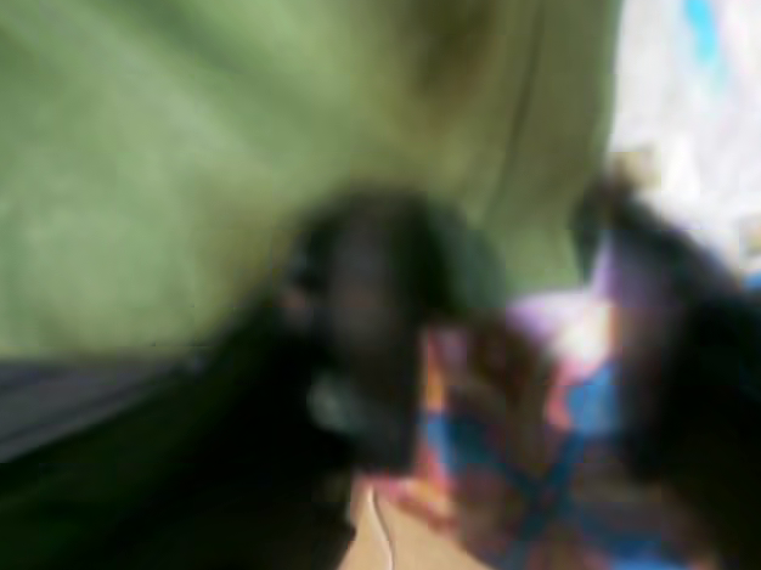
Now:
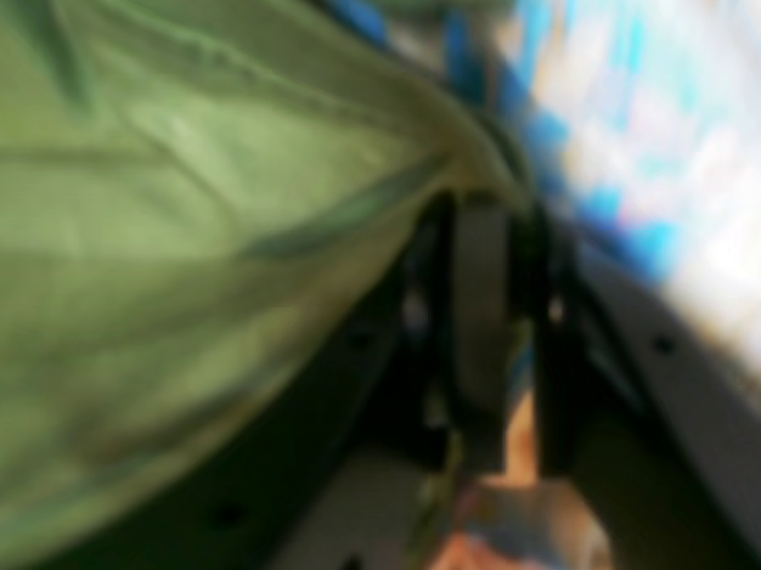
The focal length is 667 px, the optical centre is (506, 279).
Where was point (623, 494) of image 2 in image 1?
on the gripper
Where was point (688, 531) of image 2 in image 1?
on the gripper
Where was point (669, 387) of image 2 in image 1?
on the gripper
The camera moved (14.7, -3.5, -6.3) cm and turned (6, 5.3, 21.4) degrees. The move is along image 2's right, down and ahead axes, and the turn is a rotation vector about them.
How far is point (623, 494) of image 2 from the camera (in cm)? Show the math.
In image 1: it moves with the camera, so can't triangulate
Depth ≈ 8.1 cm
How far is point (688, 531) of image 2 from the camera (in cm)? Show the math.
In image 1: it moves with the camera, so can't triangulate
Depth ≈ 6.5 cm
